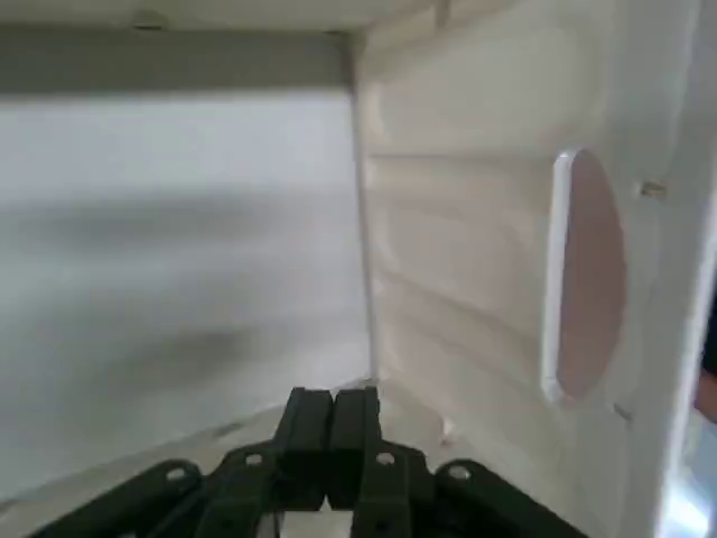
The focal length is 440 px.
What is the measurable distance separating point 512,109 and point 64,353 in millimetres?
260

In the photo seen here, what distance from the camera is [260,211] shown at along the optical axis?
264mm

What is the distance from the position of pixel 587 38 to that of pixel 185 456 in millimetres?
303

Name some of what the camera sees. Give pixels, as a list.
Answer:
- oval cut-out (590, 275)

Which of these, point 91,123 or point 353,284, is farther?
point 353,284

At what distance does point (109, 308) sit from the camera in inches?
9.41

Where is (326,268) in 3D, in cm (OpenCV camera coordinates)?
(-2.4, -0.4, 29.3)

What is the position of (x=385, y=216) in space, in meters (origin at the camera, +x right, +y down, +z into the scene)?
(0.016, -0.038, 0.288)

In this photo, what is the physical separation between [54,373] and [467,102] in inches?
10.24

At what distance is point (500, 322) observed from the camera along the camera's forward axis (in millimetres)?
222

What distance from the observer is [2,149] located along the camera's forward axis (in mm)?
203

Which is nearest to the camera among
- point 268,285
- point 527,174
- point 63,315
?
point 527,174

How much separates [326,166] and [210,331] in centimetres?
12.6

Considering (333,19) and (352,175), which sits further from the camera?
(352,175)

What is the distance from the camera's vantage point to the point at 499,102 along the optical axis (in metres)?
0.193

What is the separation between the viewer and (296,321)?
0.292 metres

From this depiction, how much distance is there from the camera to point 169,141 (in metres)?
0.233

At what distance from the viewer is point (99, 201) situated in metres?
0.225
